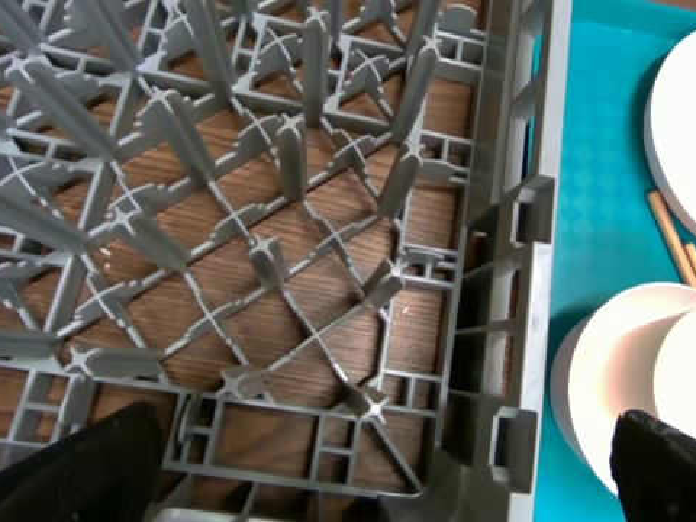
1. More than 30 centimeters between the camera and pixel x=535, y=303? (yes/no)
No
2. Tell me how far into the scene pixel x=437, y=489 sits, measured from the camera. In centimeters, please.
~23 centimeters
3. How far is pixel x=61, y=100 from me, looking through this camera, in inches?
~8 inches
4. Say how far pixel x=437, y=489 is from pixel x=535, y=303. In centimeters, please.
~11 centimeters
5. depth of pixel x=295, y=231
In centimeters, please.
~28 centimeters
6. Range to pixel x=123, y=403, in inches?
~10 inches
